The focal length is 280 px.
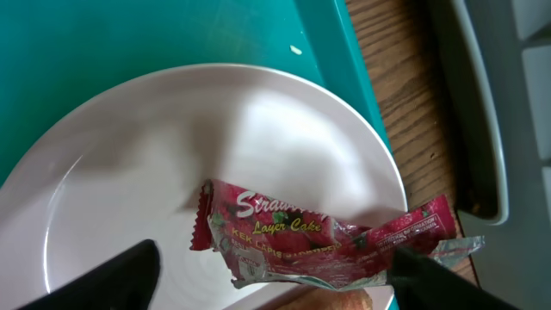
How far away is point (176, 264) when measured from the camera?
0.465 ft

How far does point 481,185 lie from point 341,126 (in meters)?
0.101

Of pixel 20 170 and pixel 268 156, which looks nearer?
pixel 20 170

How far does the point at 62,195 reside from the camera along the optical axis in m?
0.118

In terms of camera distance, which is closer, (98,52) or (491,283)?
(98,52)

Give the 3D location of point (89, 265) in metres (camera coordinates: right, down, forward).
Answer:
(-0.087, 0.051, 0.129)

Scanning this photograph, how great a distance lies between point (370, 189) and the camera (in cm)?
15.2

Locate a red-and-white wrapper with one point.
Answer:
(310, 237)

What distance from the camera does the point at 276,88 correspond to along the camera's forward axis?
12.3 cm

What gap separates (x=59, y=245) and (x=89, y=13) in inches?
3.92

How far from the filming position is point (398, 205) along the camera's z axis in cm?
15.0

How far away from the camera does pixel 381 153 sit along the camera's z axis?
137mm

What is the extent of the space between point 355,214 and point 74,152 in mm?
139

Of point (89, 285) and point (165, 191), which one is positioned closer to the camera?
point (89, 285)

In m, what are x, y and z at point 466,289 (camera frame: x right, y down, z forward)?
(0.043, 0.030, 0.063)

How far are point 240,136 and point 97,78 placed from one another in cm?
6.5

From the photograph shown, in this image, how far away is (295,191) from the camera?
5.85 inches

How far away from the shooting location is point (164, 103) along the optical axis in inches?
4.60

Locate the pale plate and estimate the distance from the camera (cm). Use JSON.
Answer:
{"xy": [172, 146], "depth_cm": 12.7}
